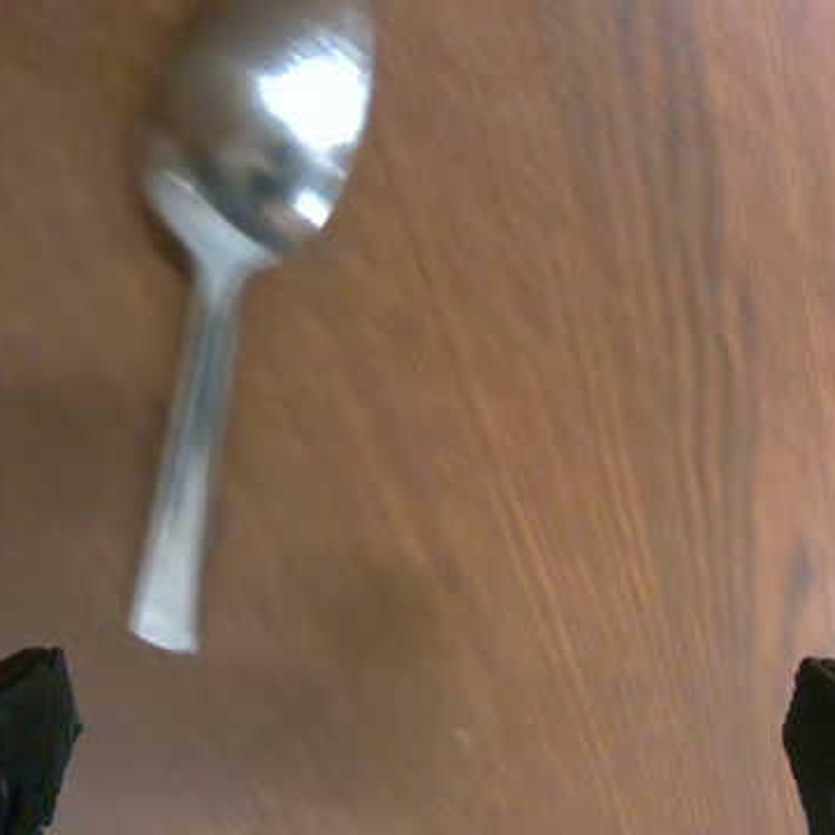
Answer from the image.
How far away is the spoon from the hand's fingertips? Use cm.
Approx. 12.3 cm.

